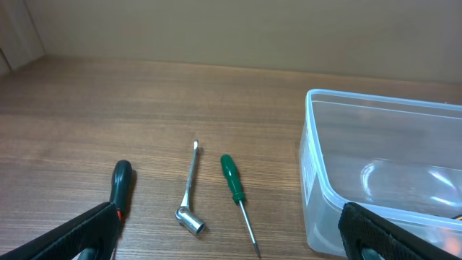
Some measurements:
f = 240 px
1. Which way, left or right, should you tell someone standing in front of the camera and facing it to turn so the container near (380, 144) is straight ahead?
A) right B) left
B)
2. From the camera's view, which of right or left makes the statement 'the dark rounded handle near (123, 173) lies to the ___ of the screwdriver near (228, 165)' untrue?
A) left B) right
B)
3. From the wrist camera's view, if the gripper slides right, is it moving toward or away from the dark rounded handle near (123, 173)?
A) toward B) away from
B)
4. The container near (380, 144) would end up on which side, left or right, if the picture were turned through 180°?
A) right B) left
B)
